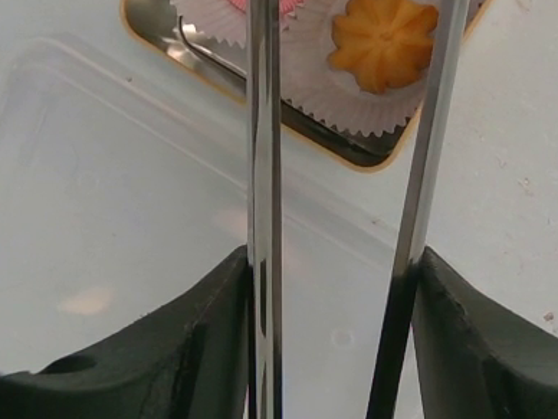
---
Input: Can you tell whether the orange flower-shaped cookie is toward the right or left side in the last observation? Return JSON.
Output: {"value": "right"}
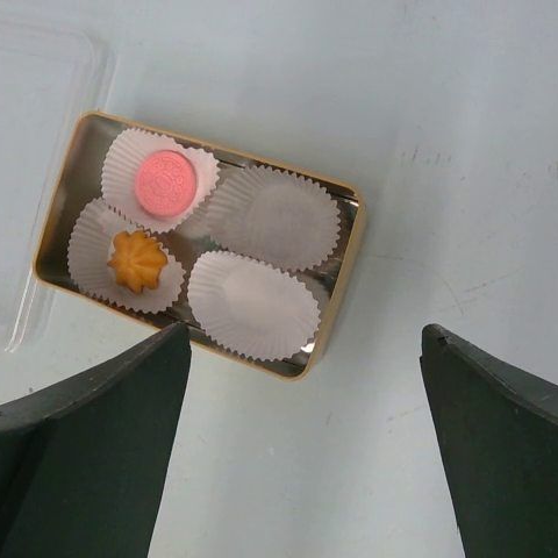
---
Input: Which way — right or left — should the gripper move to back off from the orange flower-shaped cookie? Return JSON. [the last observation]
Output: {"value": "right"}
